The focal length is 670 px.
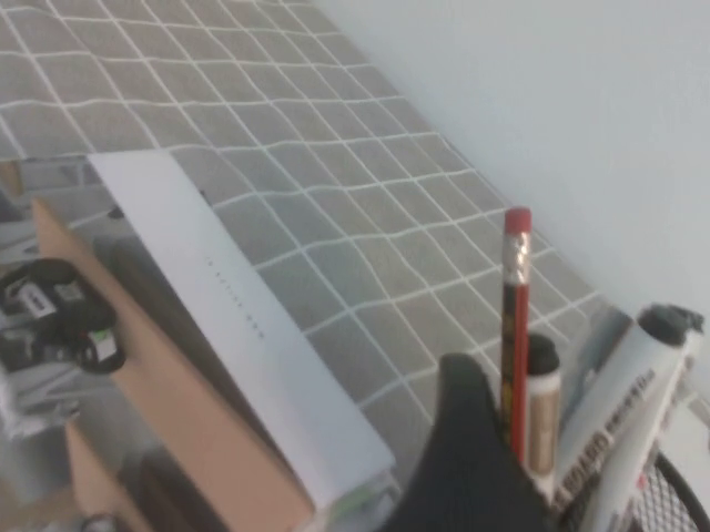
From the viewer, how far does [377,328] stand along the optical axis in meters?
0.360

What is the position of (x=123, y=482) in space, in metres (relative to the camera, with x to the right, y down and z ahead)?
(-0.081, 0.077, 0.247)

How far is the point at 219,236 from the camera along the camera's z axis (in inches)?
13.20

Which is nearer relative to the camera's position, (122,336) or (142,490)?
(142,490)

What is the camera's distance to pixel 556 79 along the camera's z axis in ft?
1.643

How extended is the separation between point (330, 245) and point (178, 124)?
12.2 cm

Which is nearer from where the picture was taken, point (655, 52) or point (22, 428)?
point (22, 428)

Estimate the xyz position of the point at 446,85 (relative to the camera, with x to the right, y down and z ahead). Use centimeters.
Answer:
(8.5, -15.9, 57.0)

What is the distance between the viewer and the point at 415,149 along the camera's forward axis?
532 millimetres

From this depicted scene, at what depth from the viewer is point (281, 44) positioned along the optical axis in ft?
1.824

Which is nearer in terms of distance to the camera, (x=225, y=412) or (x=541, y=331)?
(x=225, y=412)

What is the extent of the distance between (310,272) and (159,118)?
140 mm

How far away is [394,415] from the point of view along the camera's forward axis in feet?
1.053

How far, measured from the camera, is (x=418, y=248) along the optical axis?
43.5 centimetres

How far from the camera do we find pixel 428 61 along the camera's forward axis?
0.577m

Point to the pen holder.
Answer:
[679,500]

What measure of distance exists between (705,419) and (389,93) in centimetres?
35.1

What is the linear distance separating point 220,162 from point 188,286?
12.6 centimetres
